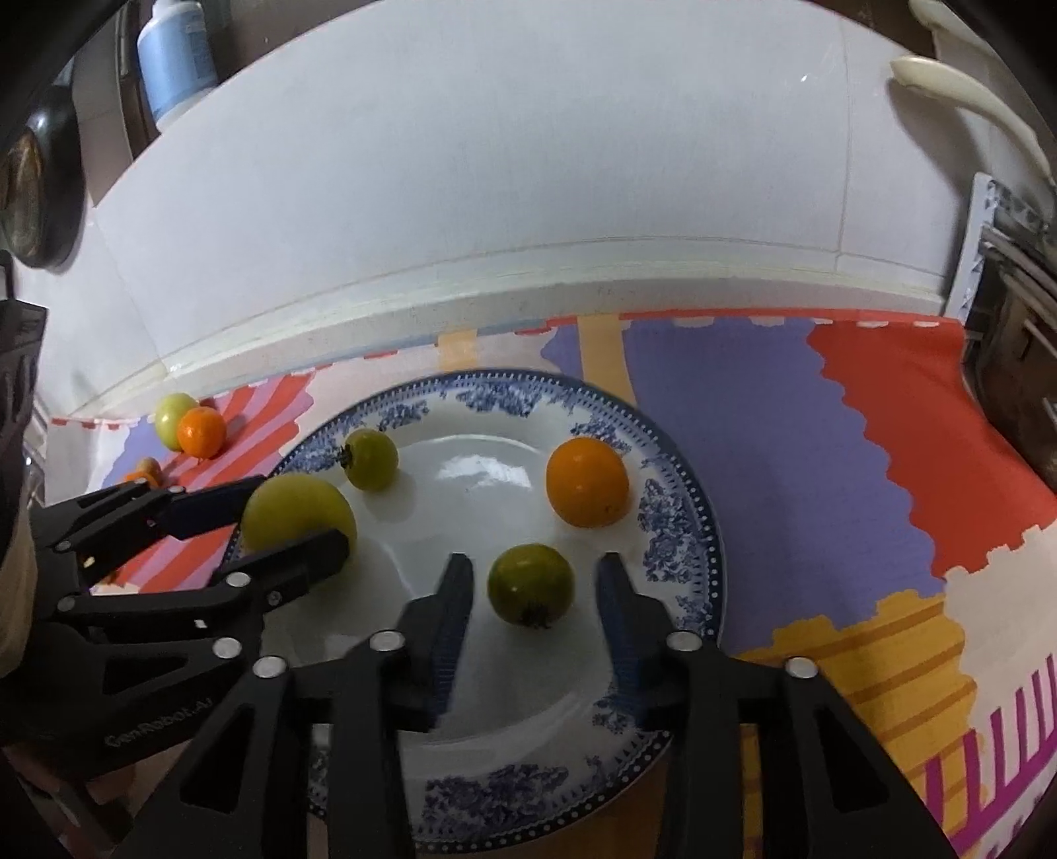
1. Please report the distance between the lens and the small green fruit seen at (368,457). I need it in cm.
17.0 cm
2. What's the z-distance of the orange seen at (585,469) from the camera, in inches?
5.6 in
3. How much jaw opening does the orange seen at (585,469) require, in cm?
3.1 cm
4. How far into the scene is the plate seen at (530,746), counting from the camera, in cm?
9.8 cm
